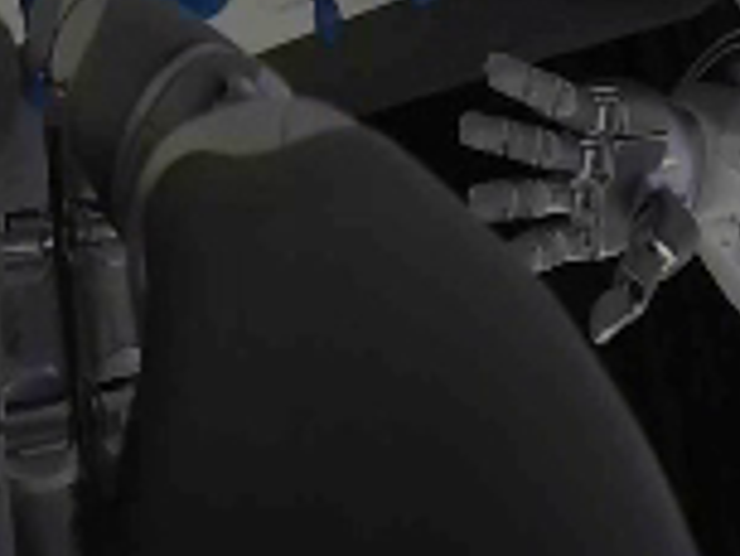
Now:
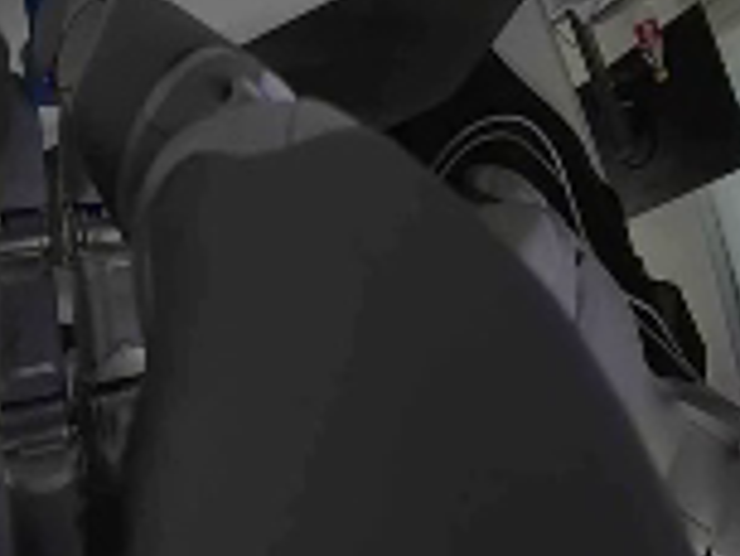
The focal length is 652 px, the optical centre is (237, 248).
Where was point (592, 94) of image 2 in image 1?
out of view
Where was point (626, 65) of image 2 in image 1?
out of view
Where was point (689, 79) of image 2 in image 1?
out of view
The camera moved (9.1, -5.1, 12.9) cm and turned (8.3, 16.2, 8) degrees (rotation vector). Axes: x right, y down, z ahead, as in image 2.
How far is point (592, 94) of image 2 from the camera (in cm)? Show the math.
Match in image 1: out of view, so can't triangulate
Depth by eye ≈ 156.9 cm
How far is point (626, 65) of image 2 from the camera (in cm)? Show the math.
Match in image 1: out of view, so can't triangulate
Depth by eye ≈ 151.0 cm
